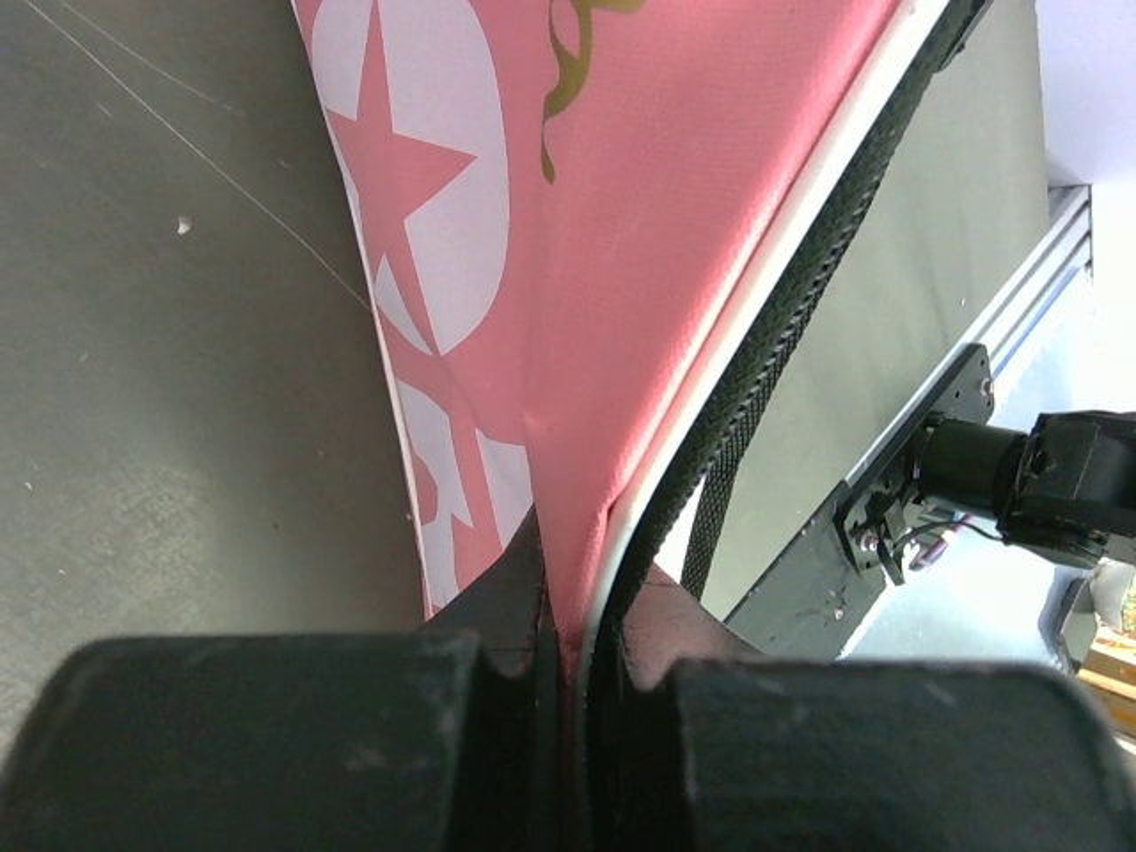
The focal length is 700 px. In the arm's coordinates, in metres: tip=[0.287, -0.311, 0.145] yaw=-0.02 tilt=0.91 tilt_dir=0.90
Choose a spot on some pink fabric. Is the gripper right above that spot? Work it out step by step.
Pink fabric: pixel (606, 256)
Spot straight below the gripper: (367, 428)
Offset right in the picture ≈ -0.027 m, after correcting for the viewing angle (in raw pixels, the point is right of the landing spot)
Offset up in the picture ≈ 0.051 m
Picture right, in the arm's axes = (cos(yaw), sin(yaw)) = (cos(-0.02), sin(-0.02)) = (1.000, -0.020)
Picture up, in the arm's axes = (-sin(yaw), cos(yaw)) = (0.020, 1.000)
Move = offset right × picture right + offset up × picture up = -0.027 × (1.000, -0.020) + 0.051 × (0.020, 1.000) = (-0.026, 0.052) m
Target = tip + move = (0.287, -0.311) + (-0.026, 0.052) = (0.261, -0.259) m
Length of the move = √((-0.026)² + 0.052²) = 0.058 m
Lined up (within 0.02 m)? 0.058 ≥ 0.02, so no
